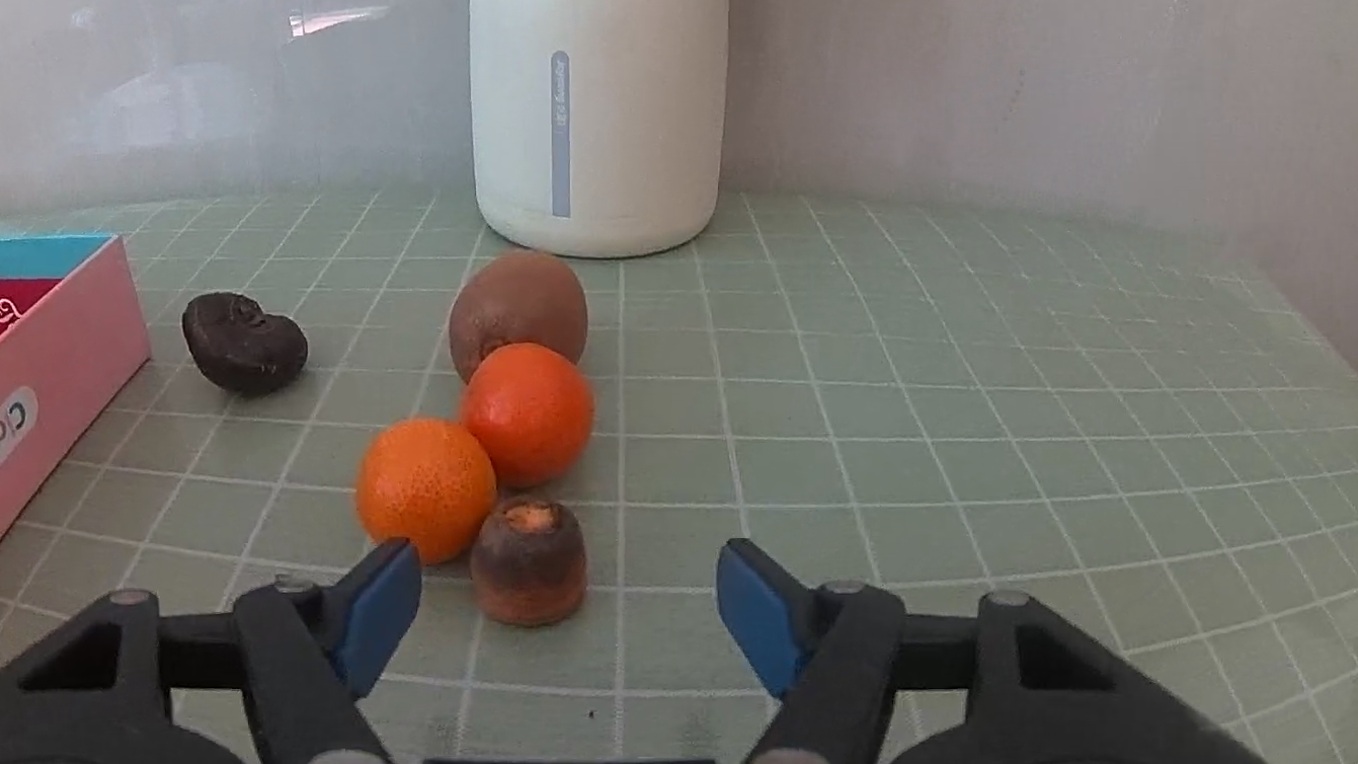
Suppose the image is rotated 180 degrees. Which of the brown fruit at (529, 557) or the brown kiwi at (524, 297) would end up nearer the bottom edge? The brown kiwi.
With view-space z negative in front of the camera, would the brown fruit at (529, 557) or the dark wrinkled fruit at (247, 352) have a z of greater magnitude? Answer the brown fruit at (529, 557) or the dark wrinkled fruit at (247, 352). The dark wrinkled fruit.
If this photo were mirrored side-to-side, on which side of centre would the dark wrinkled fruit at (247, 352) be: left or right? Right.
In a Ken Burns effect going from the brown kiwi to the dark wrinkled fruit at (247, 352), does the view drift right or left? Left.
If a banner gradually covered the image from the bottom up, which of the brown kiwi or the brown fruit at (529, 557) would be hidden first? The brown fruit.
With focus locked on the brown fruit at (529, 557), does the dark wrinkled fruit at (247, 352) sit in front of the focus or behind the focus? Behind the focus.
